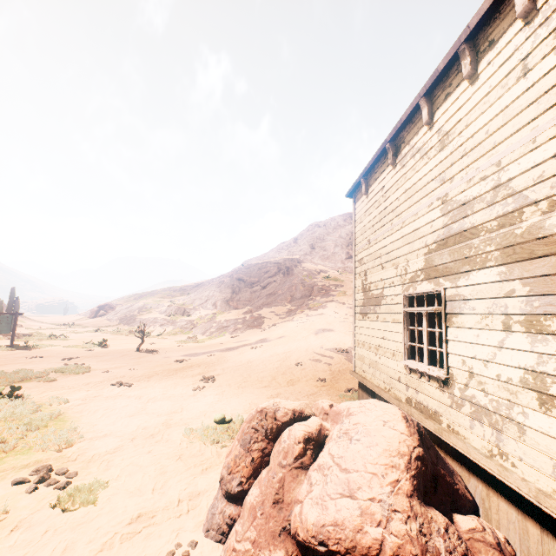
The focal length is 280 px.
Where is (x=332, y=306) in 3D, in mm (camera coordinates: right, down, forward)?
(4556, 2369, 23328)

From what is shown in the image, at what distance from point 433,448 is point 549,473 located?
110 centimetres

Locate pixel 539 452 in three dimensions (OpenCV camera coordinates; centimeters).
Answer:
(288, 192, 306)

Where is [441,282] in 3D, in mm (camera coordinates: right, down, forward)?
(2856, 83, 4848)

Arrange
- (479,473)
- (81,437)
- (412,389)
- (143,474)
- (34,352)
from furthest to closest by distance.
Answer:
(34,352) > (81,437) > (412,389) > (143,474) > (479,473)

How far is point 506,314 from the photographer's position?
356 cm

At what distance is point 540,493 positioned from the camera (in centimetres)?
293

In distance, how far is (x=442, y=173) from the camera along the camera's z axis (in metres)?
4.97

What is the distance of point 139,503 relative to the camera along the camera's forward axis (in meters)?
4.09

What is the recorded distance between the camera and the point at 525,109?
3.42 m

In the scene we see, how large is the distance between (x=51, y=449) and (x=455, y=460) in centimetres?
743

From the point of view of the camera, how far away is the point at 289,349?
15289mm

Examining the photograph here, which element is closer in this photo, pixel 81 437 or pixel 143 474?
pixel 143 474

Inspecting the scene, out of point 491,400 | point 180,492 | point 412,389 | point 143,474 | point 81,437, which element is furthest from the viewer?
point 81,437

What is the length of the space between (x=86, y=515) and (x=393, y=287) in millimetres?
6789

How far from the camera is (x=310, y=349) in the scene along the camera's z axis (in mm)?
15156

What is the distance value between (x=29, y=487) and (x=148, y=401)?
14.2 ft

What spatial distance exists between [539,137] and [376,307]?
4.98m

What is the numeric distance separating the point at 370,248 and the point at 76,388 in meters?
10.6

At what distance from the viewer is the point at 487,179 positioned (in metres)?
3.95

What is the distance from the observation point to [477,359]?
3.99 meters

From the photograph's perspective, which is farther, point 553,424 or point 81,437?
point 81,437

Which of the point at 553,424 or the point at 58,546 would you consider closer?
the point at 553,424
